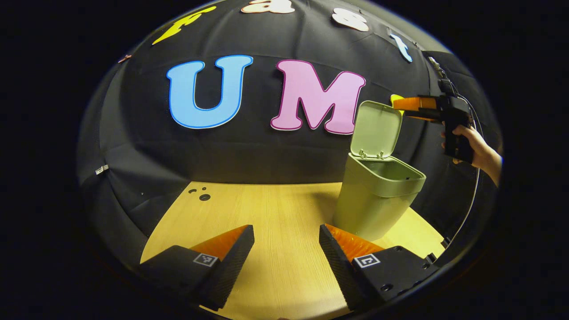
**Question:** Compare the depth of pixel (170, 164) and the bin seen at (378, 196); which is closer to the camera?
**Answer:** the bin seen at (378, 196)

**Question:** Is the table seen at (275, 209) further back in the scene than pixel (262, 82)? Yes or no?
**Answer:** yes

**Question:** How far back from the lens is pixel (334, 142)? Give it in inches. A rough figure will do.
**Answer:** 22 in

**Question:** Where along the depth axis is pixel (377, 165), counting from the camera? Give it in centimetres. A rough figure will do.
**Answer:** 43 cm

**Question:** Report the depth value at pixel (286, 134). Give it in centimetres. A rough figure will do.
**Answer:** 52 cm

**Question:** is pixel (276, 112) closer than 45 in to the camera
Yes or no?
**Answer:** yes

